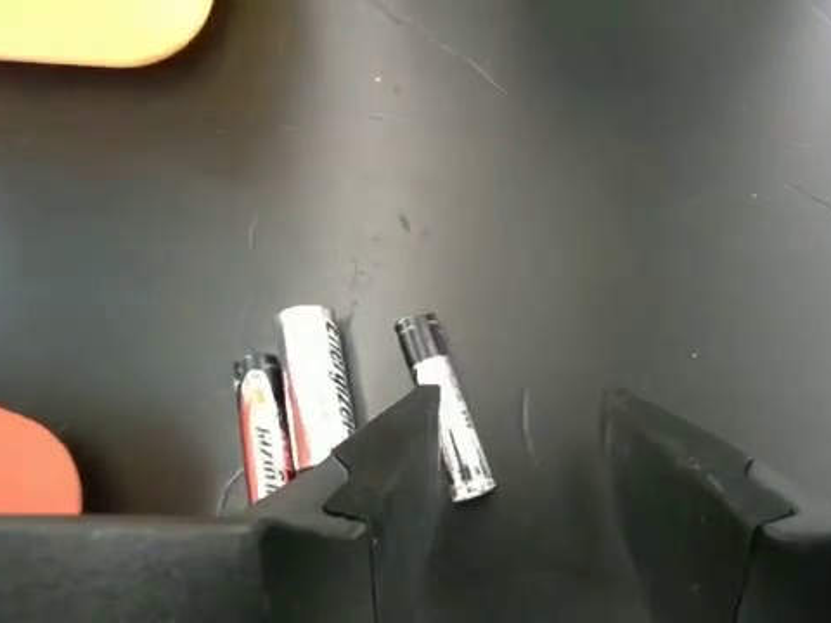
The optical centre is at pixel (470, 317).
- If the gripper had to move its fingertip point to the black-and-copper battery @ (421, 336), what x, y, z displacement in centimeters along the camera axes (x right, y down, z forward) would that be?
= (-2.3, -1.4, 3.7)
